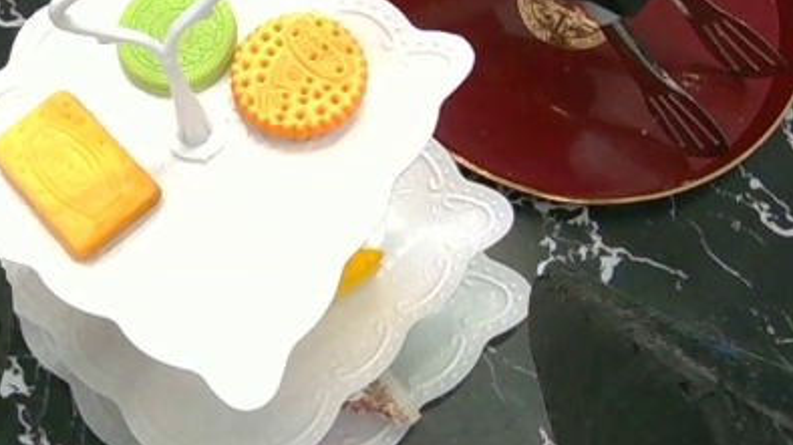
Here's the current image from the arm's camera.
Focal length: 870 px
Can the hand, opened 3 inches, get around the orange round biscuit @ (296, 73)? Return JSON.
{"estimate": true}
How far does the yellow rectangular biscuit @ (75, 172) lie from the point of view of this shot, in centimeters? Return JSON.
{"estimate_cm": 29.4}
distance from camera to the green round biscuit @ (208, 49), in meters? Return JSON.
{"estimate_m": 0.309}
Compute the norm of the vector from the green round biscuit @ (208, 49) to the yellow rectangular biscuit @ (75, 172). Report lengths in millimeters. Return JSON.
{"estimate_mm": 63}
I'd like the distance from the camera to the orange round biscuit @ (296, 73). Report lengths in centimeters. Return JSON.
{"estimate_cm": 30.1}
